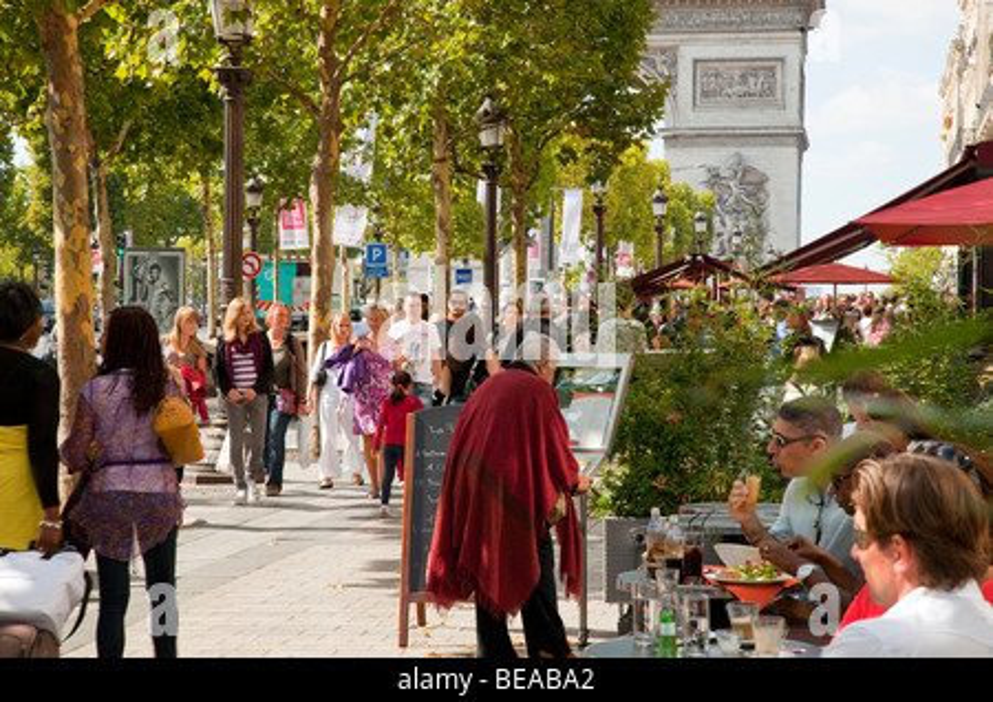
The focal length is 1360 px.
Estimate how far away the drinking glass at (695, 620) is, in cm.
365.0
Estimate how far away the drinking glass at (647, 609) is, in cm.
383.2
